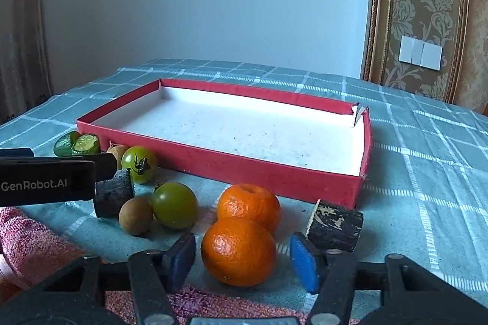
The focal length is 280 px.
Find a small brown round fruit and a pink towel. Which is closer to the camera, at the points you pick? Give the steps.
Small brown round fruit: at (135, 215), depth: about 18.8 cm
Pink towel: at (29, 252), depth: about 15.1 cm
Compare the depths: 15.1 < 18.8
Closer to the camera: pink towel
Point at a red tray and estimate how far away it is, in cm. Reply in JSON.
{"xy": [230, 166], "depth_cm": 24.0}
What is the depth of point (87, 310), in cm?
5.5
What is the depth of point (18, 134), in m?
0.344
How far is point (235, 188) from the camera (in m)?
0.195
